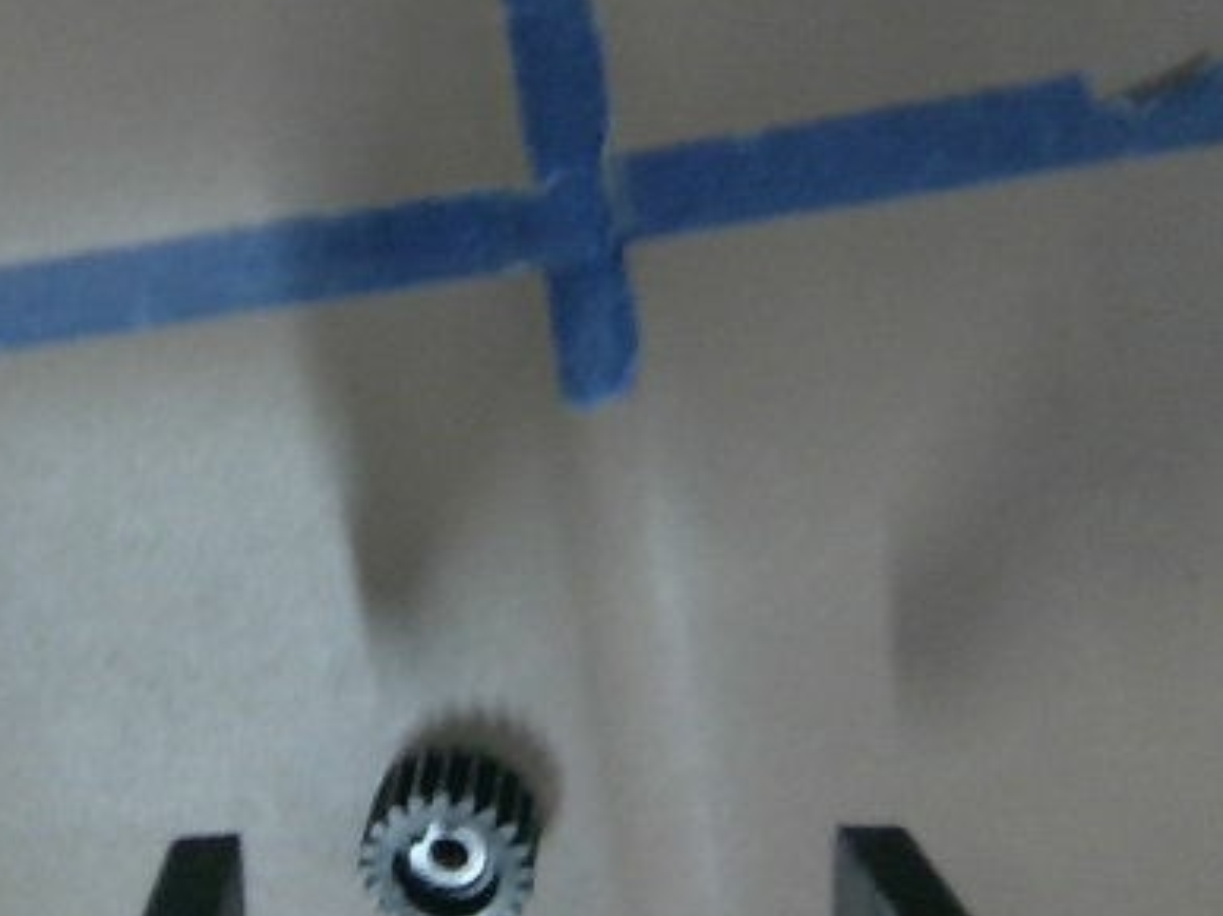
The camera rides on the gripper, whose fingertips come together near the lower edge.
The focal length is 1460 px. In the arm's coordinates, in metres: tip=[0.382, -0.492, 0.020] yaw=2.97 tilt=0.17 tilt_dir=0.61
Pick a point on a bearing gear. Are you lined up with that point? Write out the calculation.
Bearing gear: at (450, 829)
Where the gripper would land: (548, 797)
Gap right in the picture ≈ -0.012 m
Gap up in the picture ≈ -0.002 m
Picture right, in the arm's axes = (cos(yaw), sin(yaw)) = (cos(2.97), sin(2.97)) = (-0.985, 0.171)
Picture up, in the arm's axes = (-sin(yaw), cos(yaw)) = (-0.171, -0.985)
Move = gap right × picture right + gap up × picture up = -0.012 × (-0.985, 0.171) + (-0.002) × (-0.171, -0.985) = (0.012, 0.000) m
Target = tip + move = (0.382, -0.492) + (0.012, 0.000) = (0.394, -0.492) m
Length of the move = √(0.012² + 0.000²) = 0.012 m
Lined up (within 0.02 m)? 0.012 < 0.02, so yes
